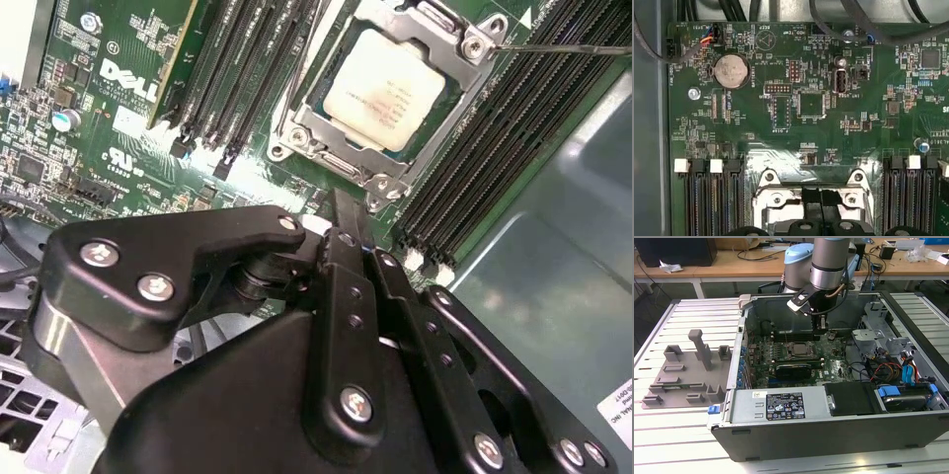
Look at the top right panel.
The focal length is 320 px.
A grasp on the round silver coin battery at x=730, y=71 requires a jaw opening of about two centimetres.
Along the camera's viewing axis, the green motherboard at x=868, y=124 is twenty centimetres out.
